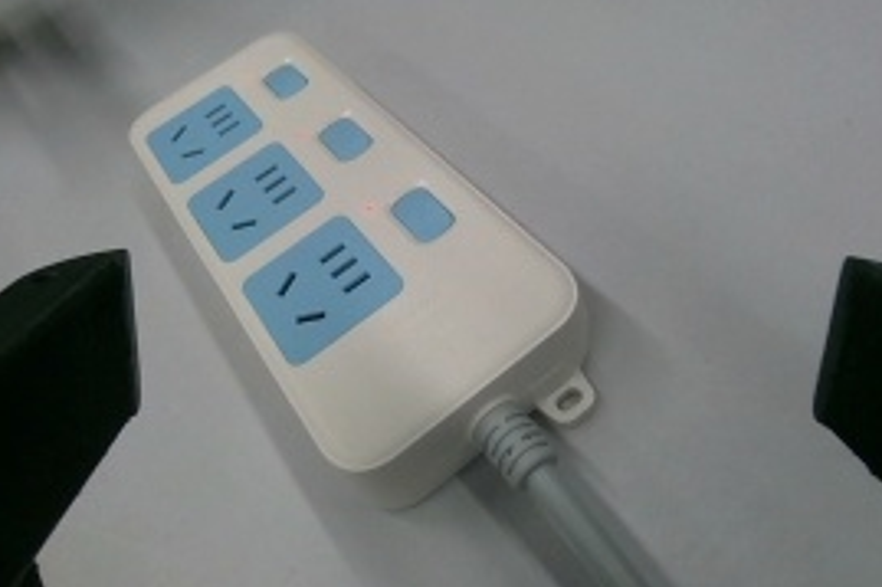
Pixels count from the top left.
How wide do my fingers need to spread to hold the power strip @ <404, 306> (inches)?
That'd be about 3 in.
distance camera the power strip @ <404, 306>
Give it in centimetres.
17 cm or so.
